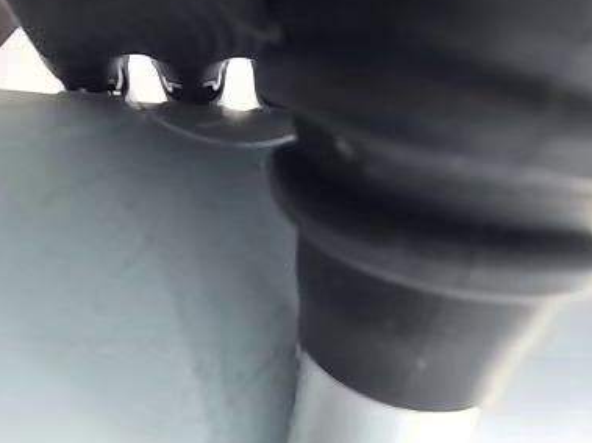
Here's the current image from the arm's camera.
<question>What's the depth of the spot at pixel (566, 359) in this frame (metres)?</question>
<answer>About 0.088 metres.</answer>
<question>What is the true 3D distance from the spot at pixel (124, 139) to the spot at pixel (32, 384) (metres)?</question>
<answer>About 0.046 metres.</answer>
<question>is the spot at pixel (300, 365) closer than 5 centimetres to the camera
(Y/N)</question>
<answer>N.</answer>
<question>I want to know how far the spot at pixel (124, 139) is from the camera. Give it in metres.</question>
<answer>About 0.088 metres.</answer>
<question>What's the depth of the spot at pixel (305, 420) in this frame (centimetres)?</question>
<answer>About 7.3 centimetres.</answer>
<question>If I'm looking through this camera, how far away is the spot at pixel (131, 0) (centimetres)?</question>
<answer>About 6.7 centimetres.</answer>
